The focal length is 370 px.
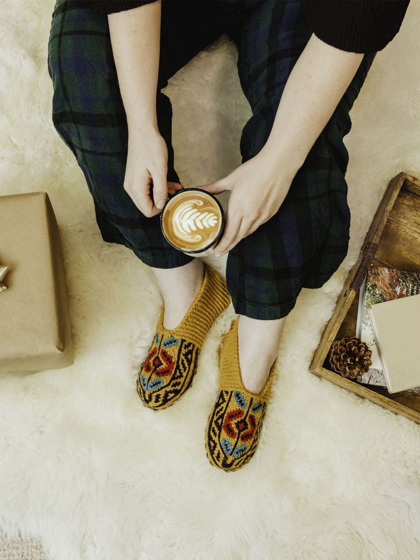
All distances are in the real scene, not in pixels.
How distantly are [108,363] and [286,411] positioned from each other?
0.42 metres

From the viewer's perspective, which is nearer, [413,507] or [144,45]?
[144,45]

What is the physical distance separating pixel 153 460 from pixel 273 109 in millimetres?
744

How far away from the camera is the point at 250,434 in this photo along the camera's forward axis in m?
0.79

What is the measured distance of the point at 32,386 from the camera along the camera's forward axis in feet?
2.72

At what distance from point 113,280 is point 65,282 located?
4.1 inches

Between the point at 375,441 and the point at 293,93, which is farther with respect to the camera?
the point at 375,441

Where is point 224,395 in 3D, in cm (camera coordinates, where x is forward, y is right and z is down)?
(80, 3, 25)

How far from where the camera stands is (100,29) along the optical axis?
1.90 feet

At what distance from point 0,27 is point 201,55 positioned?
46 cm

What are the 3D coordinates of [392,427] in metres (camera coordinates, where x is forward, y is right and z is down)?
(0.83, 0.41, 0.33)

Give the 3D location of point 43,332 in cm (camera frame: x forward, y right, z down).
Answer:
(60, -27, 9)

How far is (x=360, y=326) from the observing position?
31.1 inches

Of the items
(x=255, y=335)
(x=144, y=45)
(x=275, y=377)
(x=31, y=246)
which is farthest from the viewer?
(x=275, y=377)

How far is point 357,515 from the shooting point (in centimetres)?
80

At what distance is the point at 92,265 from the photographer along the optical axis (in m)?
0.85

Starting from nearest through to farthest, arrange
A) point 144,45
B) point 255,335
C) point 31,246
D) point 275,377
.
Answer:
1. point 144,45
2. point 31,246
3. point 255,335
4. point 275,377

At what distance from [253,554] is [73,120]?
36.1 inches

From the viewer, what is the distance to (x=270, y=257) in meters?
0.60

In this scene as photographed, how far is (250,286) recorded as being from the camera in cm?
63

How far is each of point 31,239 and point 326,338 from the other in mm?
621

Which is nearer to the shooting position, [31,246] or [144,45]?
[144,45]

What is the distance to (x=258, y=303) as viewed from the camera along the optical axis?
0.64 m
